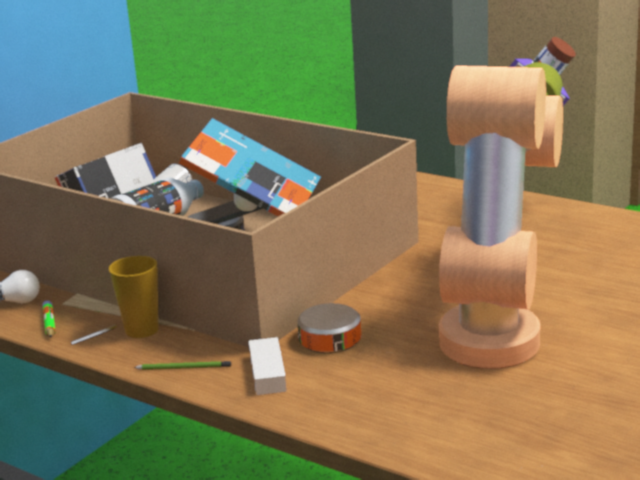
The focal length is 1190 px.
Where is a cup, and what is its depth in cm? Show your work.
Location: (136, 294)
Edges: (132, 256), (136, 337)
Size in the image = sqrt((136 - 132)^2 + (337 - 256)^2) = 81 px
Real size: about 11.2 cm
Distance = focal length * real size / size in the image = 1190 * 11.2 / 81 = 164.5 cm
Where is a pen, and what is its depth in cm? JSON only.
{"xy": [184, 365], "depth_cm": 155.5}
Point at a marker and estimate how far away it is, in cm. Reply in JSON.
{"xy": [48, 318], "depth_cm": 168.6}
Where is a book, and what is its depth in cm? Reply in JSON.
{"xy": [249, 169], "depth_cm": 180.8}
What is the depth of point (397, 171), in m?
1.78
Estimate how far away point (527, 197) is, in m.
2.02
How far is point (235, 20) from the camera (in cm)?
623.2
